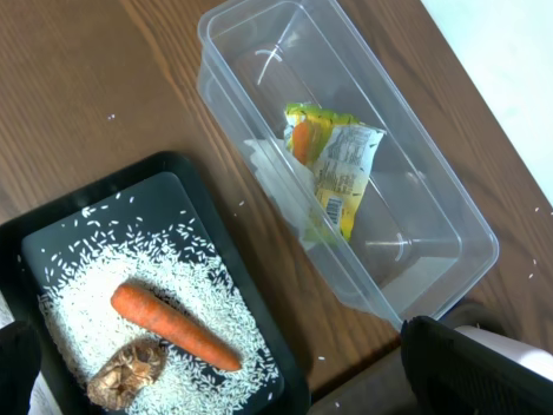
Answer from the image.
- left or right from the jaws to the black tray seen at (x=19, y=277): left
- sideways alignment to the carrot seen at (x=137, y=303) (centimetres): left: 7.3
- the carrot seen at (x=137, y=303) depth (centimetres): 33.2
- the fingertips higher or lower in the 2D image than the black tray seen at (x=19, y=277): lower
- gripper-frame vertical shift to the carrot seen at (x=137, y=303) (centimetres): down: 15.2
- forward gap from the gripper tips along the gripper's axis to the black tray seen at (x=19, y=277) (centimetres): 20.2
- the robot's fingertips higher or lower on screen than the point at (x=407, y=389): higher
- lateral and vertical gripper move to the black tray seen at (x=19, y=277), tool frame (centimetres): left: 17.9 and down: 13.5
